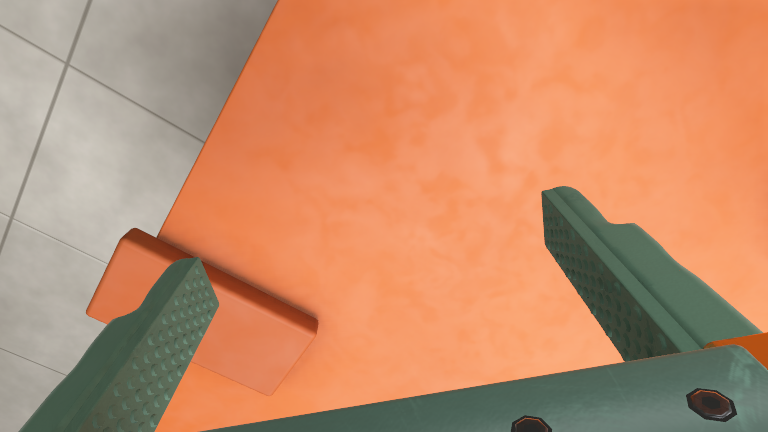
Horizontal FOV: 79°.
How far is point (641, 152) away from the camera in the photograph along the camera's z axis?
0.37 metres

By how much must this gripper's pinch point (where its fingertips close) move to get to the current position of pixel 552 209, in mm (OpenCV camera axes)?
(53, -13, -17)

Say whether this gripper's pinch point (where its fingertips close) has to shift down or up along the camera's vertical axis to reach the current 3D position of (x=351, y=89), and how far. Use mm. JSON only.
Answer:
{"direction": "up", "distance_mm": 105}

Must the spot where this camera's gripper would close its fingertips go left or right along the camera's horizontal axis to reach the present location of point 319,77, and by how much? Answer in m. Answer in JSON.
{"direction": "left", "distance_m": 0.043}

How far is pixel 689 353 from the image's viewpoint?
0.200ft

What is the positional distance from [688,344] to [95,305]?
17.04 inches

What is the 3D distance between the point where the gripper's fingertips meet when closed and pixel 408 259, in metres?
0.26

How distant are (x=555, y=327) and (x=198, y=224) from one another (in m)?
0.34

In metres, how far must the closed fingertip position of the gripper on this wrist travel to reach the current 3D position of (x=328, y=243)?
0.25

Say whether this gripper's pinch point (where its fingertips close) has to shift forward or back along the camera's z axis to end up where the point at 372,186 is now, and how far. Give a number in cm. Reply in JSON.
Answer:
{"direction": "forward", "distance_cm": 22.4}

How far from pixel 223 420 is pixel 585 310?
0.38m

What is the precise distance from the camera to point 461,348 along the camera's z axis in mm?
448

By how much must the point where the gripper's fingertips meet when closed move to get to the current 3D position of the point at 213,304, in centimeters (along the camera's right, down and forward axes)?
(-5.3, 1.8, 0.1)

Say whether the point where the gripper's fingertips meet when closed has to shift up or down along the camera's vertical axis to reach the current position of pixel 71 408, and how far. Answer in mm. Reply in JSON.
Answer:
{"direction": "down", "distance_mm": 28}

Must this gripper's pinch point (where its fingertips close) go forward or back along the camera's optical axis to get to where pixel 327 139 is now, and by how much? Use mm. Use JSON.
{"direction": "forward", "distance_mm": 207}

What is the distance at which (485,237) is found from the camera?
1.303ft

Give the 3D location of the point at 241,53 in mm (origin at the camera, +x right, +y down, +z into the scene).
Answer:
(-317, -361, 1031)

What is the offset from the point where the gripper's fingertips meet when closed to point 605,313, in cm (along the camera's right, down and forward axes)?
(5.5, 1.1, -4.5)

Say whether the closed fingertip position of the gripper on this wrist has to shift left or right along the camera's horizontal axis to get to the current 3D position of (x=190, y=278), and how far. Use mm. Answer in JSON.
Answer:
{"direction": "left", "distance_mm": 56}

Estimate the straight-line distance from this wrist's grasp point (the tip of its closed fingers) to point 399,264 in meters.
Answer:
0.26
